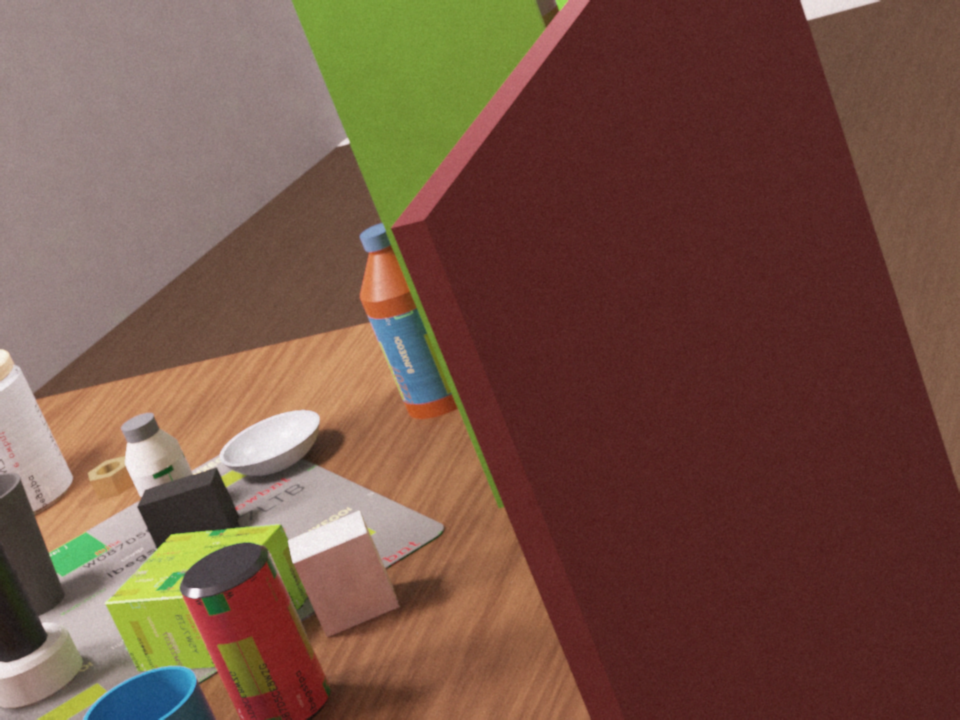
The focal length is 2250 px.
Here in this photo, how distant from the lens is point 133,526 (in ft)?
6.520

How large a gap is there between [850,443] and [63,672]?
658 mm

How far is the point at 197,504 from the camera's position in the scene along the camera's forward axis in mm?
1883

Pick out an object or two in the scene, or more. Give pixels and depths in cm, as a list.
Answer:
- nut [111,478]: 206.9 cm

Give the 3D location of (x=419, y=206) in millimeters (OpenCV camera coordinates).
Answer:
(-32, -82, 1200)

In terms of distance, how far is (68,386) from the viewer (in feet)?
18.220

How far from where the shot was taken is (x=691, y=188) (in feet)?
5.237

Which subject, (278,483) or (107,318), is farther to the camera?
(107,318)

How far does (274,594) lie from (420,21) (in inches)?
16.40

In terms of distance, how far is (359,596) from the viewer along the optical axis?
5.419 ft

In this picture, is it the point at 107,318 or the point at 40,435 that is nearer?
the point at 40,435

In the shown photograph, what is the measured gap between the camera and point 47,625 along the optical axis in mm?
1769

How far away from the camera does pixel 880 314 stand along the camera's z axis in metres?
2.022

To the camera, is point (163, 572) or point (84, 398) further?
point (84, 398)

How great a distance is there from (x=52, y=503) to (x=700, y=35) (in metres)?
0.802

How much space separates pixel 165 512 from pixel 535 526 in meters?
0.708

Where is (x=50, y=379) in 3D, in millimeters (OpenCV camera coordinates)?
(-1080, 49, 5658)

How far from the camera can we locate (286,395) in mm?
2153
